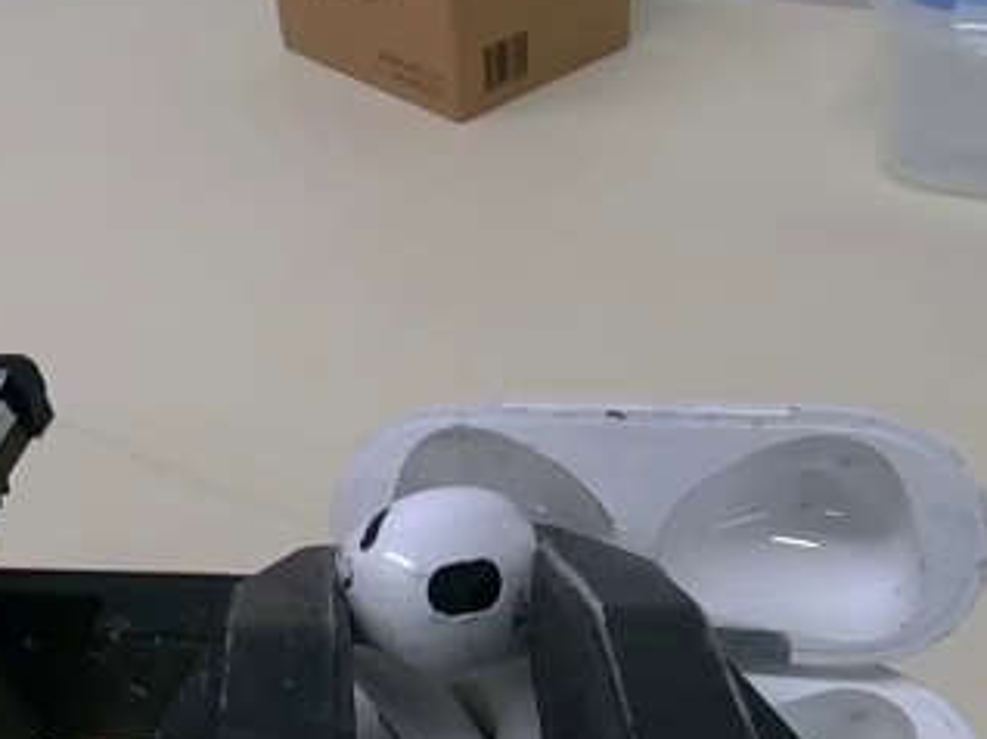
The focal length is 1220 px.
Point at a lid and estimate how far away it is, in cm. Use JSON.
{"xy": [830, 529], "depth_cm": 9.8}
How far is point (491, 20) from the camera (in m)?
0.504
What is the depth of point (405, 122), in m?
0.528
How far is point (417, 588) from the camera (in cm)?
9.2
